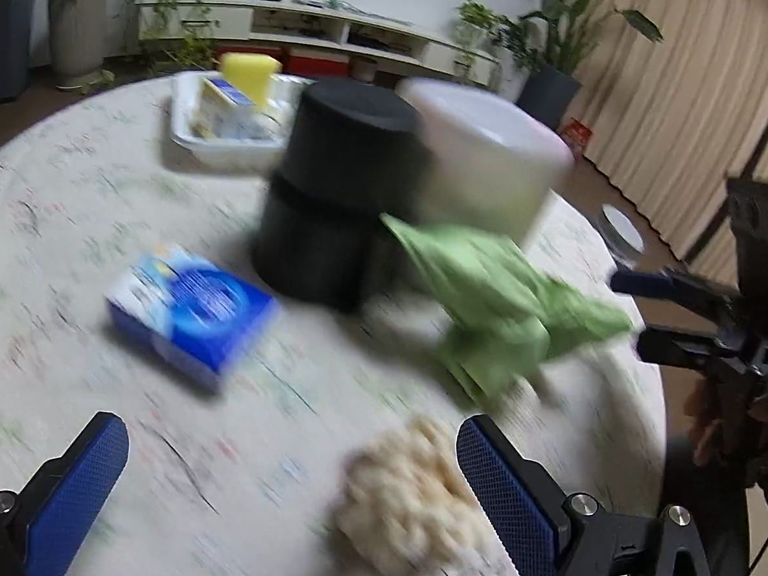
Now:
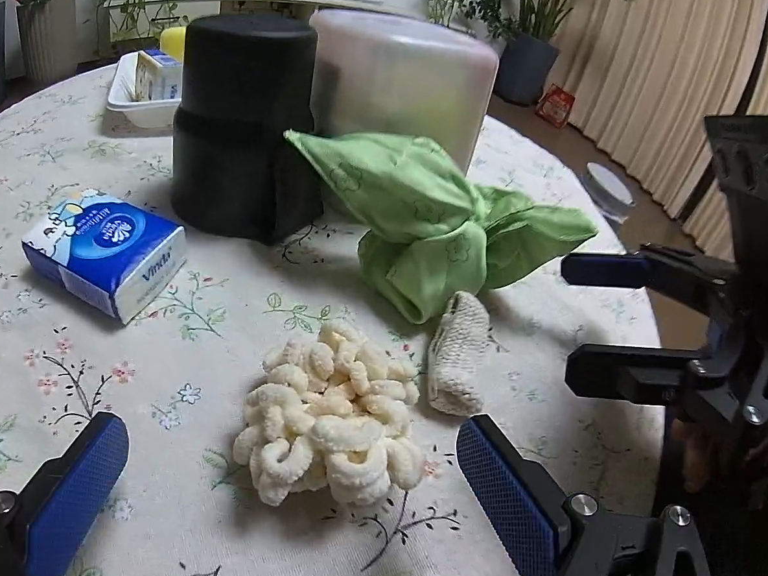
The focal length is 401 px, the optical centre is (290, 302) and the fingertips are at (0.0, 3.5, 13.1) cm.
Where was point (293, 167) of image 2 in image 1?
[384, 249]
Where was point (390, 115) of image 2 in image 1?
[475, 206]
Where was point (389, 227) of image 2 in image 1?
[470, 321]
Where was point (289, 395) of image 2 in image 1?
[405, 487]
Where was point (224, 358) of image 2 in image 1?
[322, 435]
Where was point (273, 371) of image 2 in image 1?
[383, 460]
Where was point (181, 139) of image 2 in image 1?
[274, 206]
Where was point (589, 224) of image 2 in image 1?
[631, 326]
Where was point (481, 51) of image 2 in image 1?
[558, 149]
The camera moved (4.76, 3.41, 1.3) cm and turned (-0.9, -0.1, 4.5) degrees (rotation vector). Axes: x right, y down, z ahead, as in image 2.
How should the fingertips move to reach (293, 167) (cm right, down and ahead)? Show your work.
Match in image 1: (384, 249)
Lens distortion: small
Corrected for the turn = (384, 249) rotated by (0.9, 0.1, -4.5) degrees = (380, 235)
Parallax in x = 380 - 293 = 87 px
Pixels from centre = 380 - 290 = 90 px
Depth = (focal length * move right - pixels from centre * move ahead) / parallax = (401 * 4.76 - 90 * 1.3) / 87 = (1908.76 - 117) / 87 = 1791.76 / 87 = 20.6 cm
Right of the camera ~ 0.2 cm
Down from the camera ~ -7.2 cm
From the fingertips = (right, down, depth) - fingertips = (0.2, -7.2, 20.6) - (0.0, 3.5, 13.1) = (0.2, -10.7, 7.5) cm
Between the fingers? no
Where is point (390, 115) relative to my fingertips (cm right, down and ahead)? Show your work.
Match in image 1: (475, 206)
Lens distortion: too large to triangulate
Estimated depth ~ 19.2 cm
Right of the camera ~ 5.3 cm
Down from the camera ~ -10.0 cm
From the fingertips = (right, down, depth) - fingertips = (5.3, -10.0, 19.2) - (0.0, 3.5, 13.1) = (5.3, -13.5, 6.1) cm
Between the fingers? no
